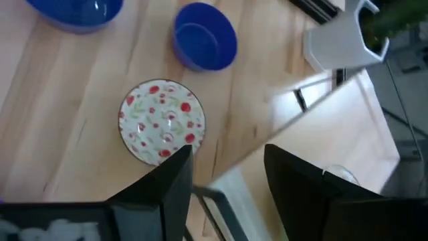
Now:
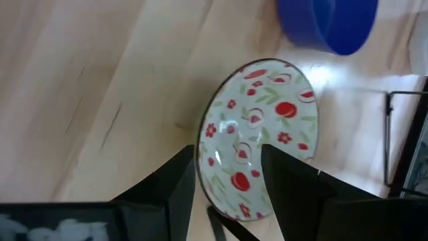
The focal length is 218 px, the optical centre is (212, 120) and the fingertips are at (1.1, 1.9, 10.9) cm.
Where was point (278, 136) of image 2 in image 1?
[187, 124]
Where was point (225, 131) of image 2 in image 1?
[152, 127]
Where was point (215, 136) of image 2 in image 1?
[145, 130]
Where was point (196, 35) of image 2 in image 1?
[125, 76]
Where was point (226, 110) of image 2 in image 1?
[149, 114]
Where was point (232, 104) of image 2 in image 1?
[152, 110]
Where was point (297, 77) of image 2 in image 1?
[178, 86]
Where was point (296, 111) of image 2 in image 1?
[190, 106]
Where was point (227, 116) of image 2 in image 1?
[151, 118]
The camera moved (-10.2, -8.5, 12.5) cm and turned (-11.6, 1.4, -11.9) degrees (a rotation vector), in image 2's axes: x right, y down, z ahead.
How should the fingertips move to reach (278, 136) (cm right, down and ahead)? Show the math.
In image 1: (187, 124)
Lens distortion: small
Corrected for the turn = (187, 124) rotated by (11.6, -1.4, 11.9) degrees = (185, 74)
Disparity in x = 185 - 278 = -93 px
Pixels from centre = 185 - 212 = -27 px
Depth = (focal length * move right - pixels from centre * move ahead) / disparity = (218 * (-10.2) - (-27) * 12.5) / (-93) = (-2223.6 - (-337.5)) / (-93) = -1886.1 / (-93) = 20.3 cm
Right of the camera = (x - centre x) * depth / focal length = (278 - 212) * 20.3 / 218 = 6.1 cm
Down from the camera = (y - centre y) * depth / focal length = (136 - 120) * 20.3 / 218 = 1.5 cm
From the fingertips = (right, down, depth) - fingertips = (6.1, 1.5, 20.3) - (1.1, 1.9, 10.9) = (5.0, -0.4, 9.4) cm
Between the fingers? no
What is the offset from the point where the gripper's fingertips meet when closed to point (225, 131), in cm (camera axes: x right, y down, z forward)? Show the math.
In image 1: (152, 127)
Lens distortion: small
Corrected for the turn = (152, 127) rotated by (11.6, -1.4, 11.9) degrees = (149, 69)
Disparity in x = 149 - 225 = -76 px
Pixels from centre = 149 - 212 = -63 px
Depth = (focal length * move right - pixels from centre * move ahead) / disparity = (218 * (-10.2) - (-63) * 12.5) / (-76) = (-2223.6 - (-787.5)) / (-76) = -1436.1 / (-76) = 18.9 cm
Right of the camera = (x - centre x) * depth / focal length = (225 - 212) * 18.9 / 218 = 1.1 cm
Down from the camera = (y - centre y) * depth / focal length = (131 - 120) * 18.9 / 218 = 1.0 cm
From the fingertips = (right, down, depth) - fingertips = (1.1, 1.0, 18.9) - (1.1, 1.9, 10.9) = (0.0, -0.9, 8.0) cm
Between the fingers? no
